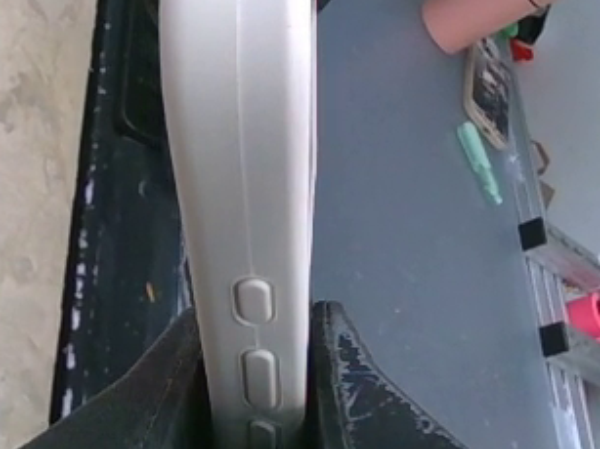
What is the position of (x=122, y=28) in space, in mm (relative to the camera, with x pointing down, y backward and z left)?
(-117, -495, 106)

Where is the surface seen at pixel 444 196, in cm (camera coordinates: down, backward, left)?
(-2.6, -75.3, -13.0)

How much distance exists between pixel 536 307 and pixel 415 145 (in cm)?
21.7

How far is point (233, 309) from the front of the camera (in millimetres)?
87

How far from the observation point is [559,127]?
2940 millimetres

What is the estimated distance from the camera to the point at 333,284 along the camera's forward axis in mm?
570

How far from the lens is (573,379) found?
82.9cm

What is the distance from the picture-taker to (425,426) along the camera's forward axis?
0.090 meters

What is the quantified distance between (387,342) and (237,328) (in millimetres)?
519

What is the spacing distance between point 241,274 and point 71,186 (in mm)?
366

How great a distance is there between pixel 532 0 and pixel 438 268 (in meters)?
0.301

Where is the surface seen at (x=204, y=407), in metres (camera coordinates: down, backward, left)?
(0.022, -0.104, 0.012)

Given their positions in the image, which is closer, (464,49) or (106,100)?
(106,100)

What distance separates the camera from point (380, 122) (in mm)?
708

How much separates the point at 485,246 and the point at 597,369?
18.0 centimetres

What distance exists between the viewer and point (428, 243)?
0.699m

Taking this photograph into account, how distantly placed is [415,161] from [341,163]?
0.409ft

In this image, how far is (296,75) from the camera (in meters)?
0.068

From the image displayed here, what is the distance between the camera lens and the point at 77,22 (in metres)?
0.477
